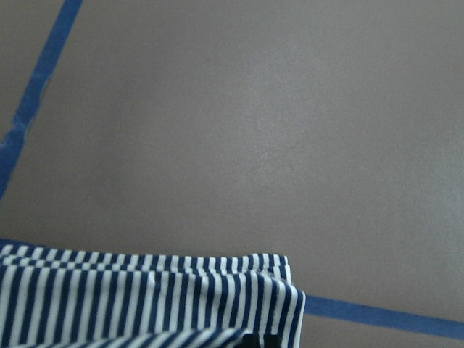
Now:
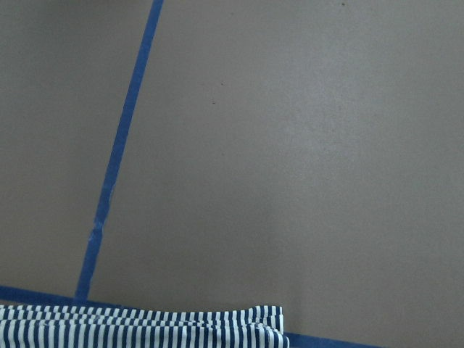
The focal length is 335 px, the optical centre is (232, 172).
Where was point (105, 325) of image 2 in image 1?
[16, 267]
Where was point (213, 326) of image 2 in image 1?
[195, 273]
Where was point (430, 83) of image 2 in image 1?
[435, 27]
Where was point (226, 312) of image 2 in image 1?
[212, 259]
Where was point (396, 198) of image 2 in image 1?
[412, 137]
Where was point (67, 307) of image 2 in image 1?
out of view
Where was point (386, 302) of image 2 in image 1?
[411, 255]
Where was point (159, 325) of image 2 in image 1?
[110, 269]
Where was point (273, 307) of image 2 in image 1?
[275, 255]
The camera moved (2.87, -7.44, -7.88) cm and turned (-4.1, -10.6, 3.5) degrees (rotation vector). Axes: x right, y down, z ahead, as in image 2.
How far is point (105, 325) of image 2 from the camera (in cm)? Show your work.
In image 1: (16, 267)
Lens distortion: small
Corrected for the turn = (16, 267) rotated by (4.1, 10.6, -3.5) degrees = (103, 244)
Shift in y = 244 − 325 = -81 px
Pixels from centre = 244 − 172 = 72 px
Depth = (focal length × move down − pixels from centre × move ahead) ÷ shift = (335 × (-7.44) − 72 × (-7.88)) ÷ (-81) = (-2492.4 − (-567.36)) ÷ (-81) = -1925.04 ÷ (-81) = 23.8 cm
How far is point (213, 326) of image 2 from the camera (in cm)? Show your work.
In image 1: (195, 273)
Lens distortion: small
Corrected for the turn = (195, 273) rotated by (4.1, 10.6, -3.5) degrees = (263, 247)
Shift in y = 247 − 326 = -79 px
Pixels from centre = 247 − 172 = 75 px
Depth = (focal length × move down − pixels from centre × move ahead) ÷ shift = (335 × (-7.44) − 75 × (-7.88)) ÷ (-79) = (-2492.4 − (-591)) ÷ (-79) = -1901.4 ÷ (-79) = 24.1 cm
